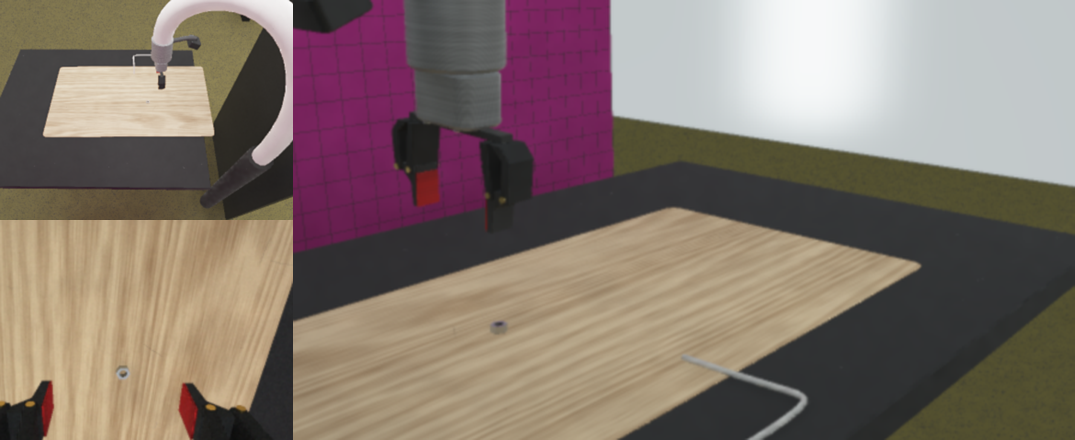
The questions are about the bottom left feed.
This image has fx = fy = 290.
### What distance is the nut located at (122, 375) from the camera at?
30 centimeters

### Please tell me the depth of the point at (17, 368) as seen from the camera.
27 centimeters

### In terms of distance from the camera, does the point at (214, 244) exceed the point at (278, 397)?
nope

